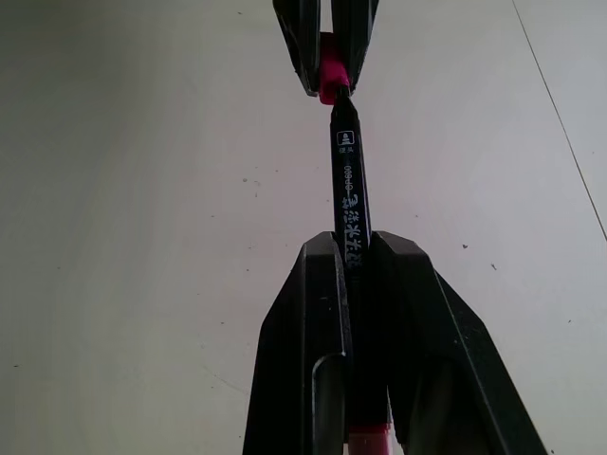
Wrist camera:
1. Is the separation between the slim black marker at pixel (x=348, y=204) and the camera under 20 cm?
yes
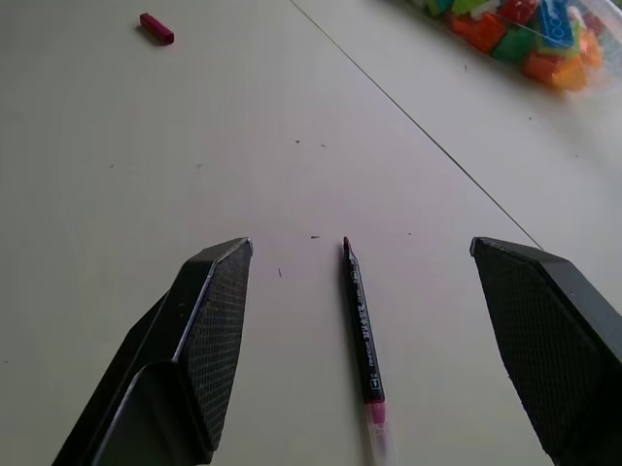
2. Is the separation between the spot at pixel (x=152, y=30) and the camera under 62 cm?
yes
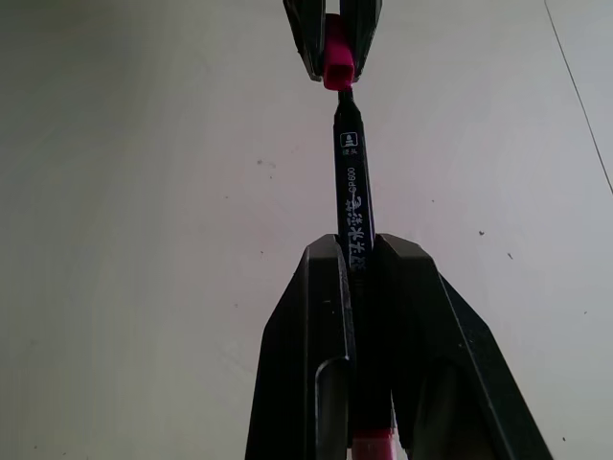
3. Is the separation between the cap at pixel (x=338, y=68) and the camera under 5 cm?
no
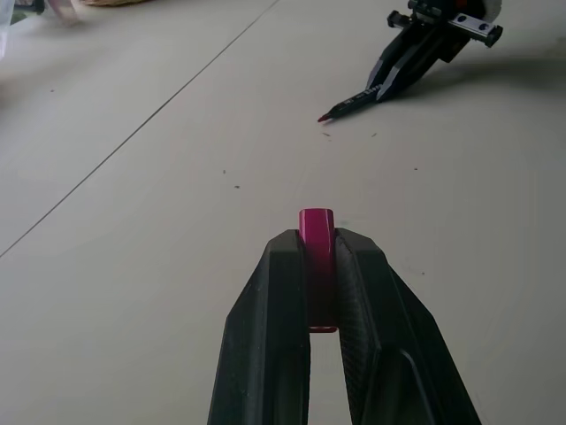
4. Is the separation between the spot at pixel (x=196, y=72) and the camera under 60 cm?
yes
